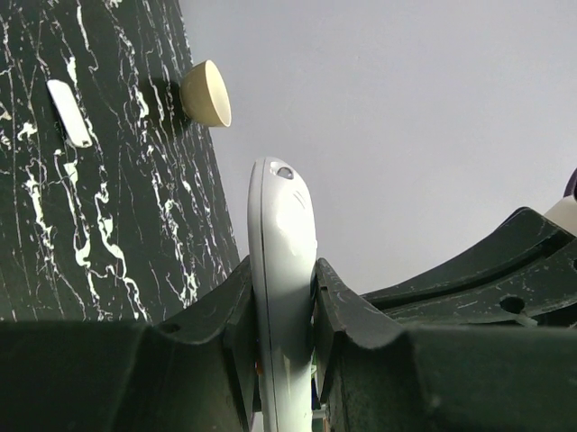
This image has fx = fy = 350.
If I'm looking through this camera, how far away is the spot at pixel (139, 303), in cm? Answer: Its depth is about 37.3cm.
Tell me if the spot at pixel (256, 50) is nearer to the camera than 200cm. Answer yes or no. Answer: yes
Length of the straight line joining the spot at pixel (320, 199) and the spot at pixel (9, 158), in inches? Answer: Looks like 23.4in.
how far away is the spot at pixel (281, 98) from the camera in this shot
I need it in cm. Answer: 76.5cm or so.
